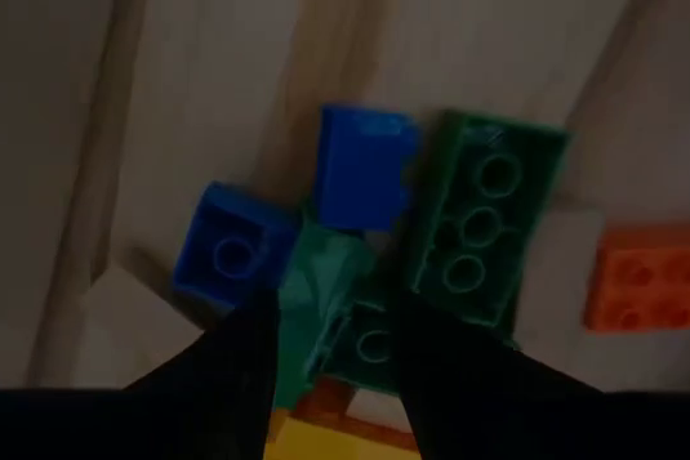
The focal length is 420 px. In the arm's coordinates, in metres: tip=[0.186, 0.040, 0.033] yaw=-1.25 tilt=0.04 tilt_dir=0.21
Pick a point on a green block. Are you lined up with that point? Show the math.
Green block: pixel (493, 168)
Where the gripper would land: (332, 280)
Gap right in the image: about 0.049 m
Gap up in the image: about 0.033 m
Image right, in the arm's axes = (cos(yaw), sin(yaw)) = (cos(-1.25), sin(-1.25)) = (0.315, -0.949)
Image up, in the arm's axes = (-sin(yaw), cos(yaw)) = (0.949, 0.315)
Move = gap right * image right + gap up * image up = 0.049 * (0.315, -0.949) + 0.033 * (0.949, 0.315) = (0.047, -0.036) m
New position = tip + move = (0.186, 0.040) + (0.047, -0.036) = (0.233, 0.004) m
Distance to move = sqrt(0.047^2 + (-0.036)^2) = 0.059 m
Lined up (within 0.02 m)? 0.059 >= 0.02, so no
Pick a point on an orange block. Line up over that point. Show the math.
Orange block: pixel (650, 282)
Where the gripper would land: (332, 280)
Gap right in the image: about 0.109 m
Gap up in the image: about -0.006 m
Image right, in the arm's axes = (cos(yaw), sin(yaw)) = (cos(-1.25), sin(-1.25)) = (0.315, -0.949)
Image up, in the arm's axes = (-sin(yaw), cos(yaw)) = (0.949, 0.315)
Move = gap right * image right + gap up * image up = 0.109 * (0.315, -0.949) + (-0.006) * (0.949, 0.315) = (0.029, -0.105) m
New position = tip + move = (0.186, 0.040) + (0.029, -0.105) = (0.215, -0.065) m
Distance to move = sqrt(0.029^2 + (-0.105)^2) = 0.109 m
Lined up before moving (within 0.02 m)? 0.109 >= 0.02, so no
